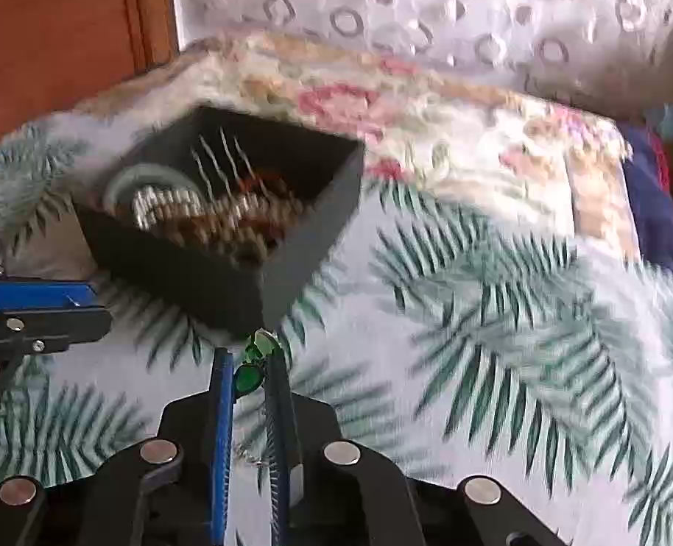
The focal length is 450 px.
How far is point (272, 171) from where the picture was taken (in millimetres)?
295

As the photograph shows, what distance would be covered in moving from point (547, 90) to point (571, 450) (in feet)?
6.516

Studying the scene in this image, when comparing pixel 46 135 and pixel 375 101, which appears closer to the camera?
pixel 46 135

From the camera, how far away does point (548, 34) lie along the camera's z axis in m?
1.590

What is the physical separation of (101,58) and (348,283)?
1172 millimetres

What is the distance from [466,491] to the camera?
7.2 centimetres

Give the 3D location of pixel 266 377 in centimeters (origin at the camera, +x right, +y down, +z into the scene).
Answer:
(-1.7, 2.7, 11.1)

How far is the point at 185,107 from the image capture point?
0.949 m

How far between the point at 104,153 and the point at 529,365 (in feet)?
1.196

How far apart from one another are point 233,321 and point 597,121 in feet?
4.359

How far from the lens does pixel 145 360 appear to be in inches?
8.51

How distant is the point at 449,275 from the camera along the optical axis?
27.4 cm

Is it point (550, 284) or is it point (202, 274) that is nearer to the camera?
point (202, 274)

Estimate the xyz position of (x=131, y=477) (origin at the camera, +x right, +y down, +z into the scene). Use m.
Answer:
(-0.033, 0.036, 0.066)

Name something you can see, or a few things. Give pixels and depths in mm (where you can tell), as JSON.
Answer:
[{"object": "green-stone necklace", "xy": [252, 380]}, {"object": "floral cover", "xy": [473, 123], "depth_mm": 1047}, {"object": "black open box", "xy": [178, 274], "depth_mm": 215}]

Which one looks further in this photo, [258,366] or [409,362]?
[409,362]

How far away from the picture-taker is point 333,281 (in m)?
0.265

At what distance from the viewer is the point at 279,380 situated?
0.350 ft
